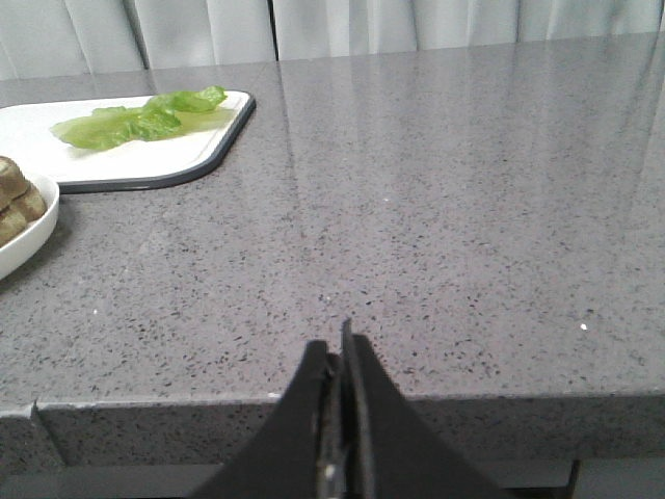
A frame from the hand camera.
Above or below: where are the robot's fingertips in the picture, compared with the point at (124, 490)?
Above

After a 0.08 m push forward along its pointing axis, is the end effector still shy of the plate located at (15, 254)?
Yes

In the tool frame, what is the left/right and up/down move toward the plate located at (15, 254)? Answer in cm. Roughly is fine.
18 cm to the left / 4 cm down

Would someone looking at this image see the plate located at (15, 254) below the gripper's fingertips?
No

